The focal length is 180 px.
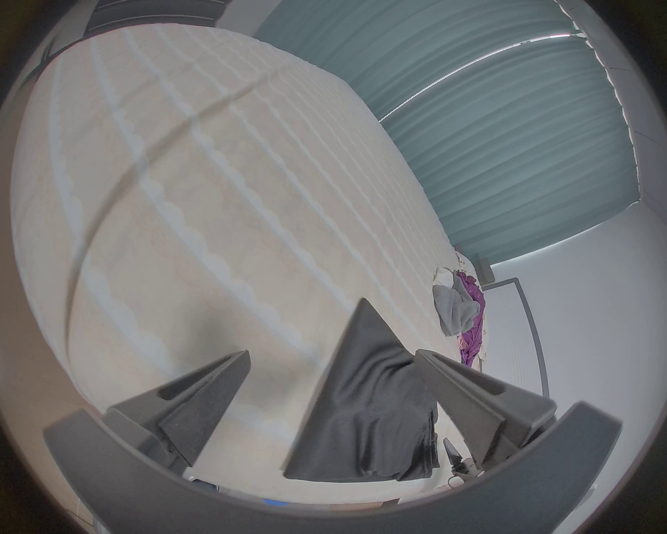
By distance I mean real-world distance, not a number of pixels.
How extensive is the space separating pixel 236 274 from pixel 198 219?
0.06 metres

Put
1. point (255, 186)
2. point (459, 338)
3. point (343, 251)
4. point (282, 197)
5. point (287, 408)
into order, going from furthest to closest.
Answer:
1. point (459, 338)
2. point (343, 251)
3. point (282, 197)
4. point (255, 186)
5. point (287, 408)

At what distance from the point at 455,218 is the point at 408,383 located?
164.3 cm

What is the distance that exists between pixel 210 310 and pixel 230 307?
0.052ft

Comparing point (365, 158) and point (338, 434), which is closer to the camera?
point (338, 434)

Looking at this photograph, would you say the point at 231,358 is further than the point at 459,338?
No

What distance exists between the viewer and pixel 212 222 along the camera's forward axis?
0.14 meters

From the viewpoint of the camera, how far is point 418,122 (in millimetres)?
1055

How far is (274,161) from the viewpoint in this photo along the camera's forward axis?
8.12 inches

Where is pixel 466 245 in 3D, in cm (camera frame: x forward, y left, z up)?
(152.2, -130.7, 22.1)

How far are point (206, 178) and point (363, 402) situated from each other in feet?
0.94

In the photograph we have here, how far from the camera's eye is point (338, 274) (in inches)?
8.97

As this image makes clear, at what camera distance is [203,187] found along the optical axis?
135 mm

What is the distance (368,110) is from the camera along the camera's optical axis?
2.859 ft

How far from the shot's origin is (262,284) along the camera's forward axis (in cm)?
15.4

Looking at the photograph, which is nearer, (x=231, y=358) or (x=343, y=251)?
(x=231, y=358)

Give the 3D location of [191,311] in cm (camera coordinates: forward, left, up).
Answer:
(10.6, 10.1, -3.1)

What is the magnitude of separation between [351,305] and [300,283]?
3.15 inches

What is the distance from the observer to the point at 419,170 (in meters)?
1.28

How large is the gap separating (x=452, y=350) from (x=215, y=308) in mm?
698

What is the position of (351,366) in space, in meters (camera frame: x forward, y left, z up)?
(0.179, -0.019, -0.107)

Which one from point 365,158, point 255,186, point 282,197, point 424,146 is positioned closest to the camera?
point 255,186

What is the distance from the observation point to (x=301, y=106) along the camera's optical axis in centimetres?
30.5
